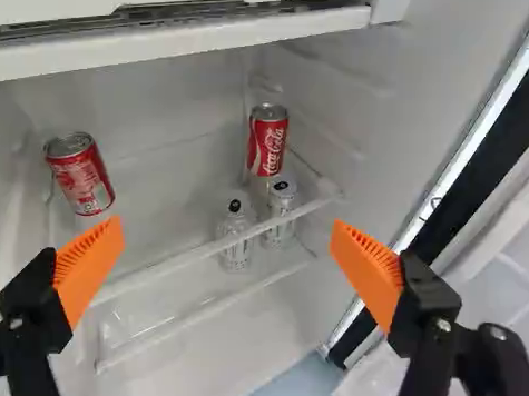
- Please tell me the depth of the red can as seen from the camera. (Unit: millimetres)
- 321 mm.
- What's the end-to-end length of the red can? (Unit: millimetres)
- 110 mm.
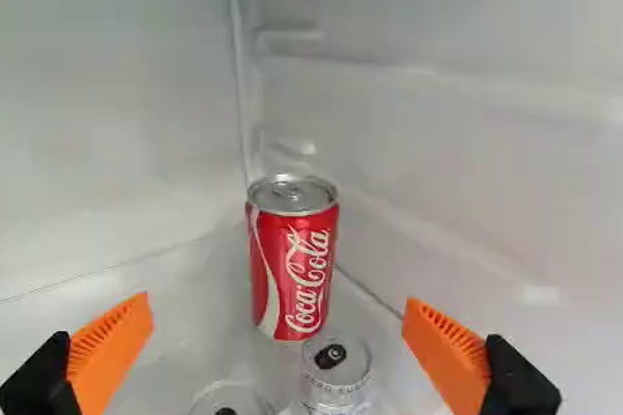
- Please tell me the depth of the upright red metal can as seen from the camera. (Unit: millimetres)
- 188 mm.
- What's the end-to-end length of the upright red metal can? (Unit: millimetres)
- 111 mm.
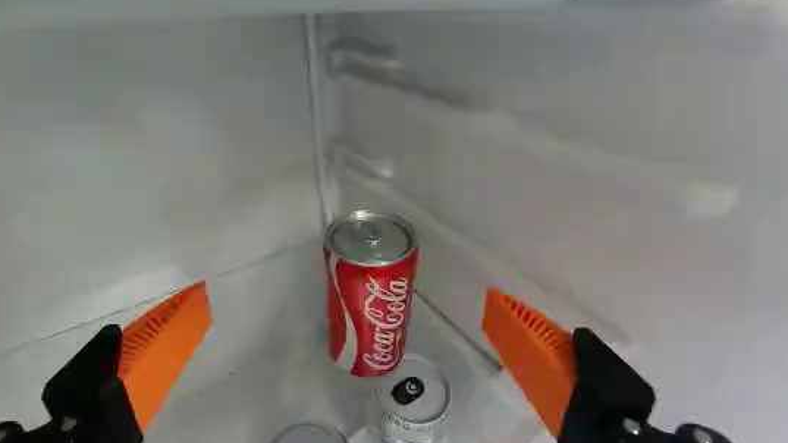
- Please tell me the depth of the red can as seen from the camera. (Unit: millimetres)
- 197 mm.
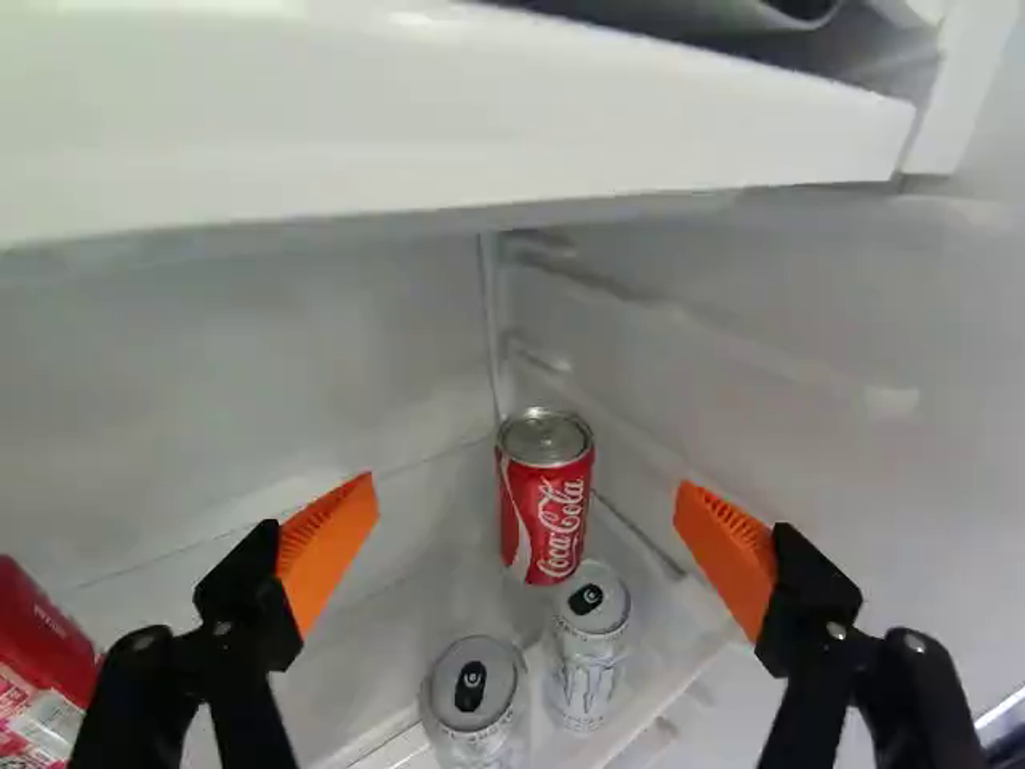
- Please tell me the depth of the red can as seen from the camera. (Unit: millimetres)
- 206 mm.
